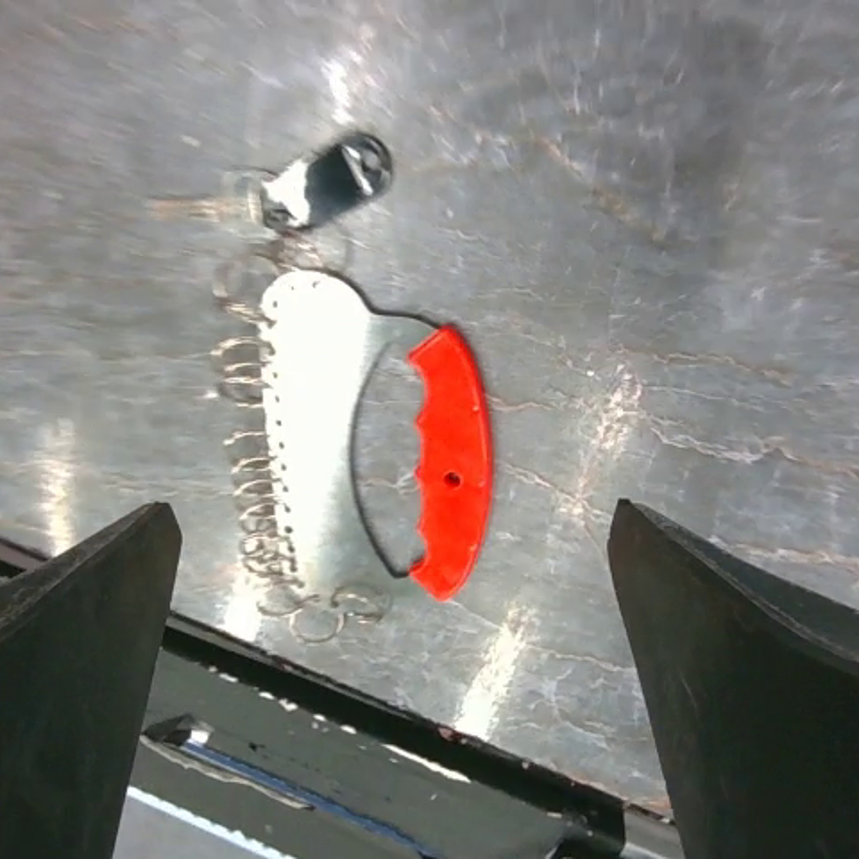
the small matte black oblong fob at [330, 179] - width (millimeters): 22
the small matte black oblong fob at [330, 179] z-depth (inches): 10
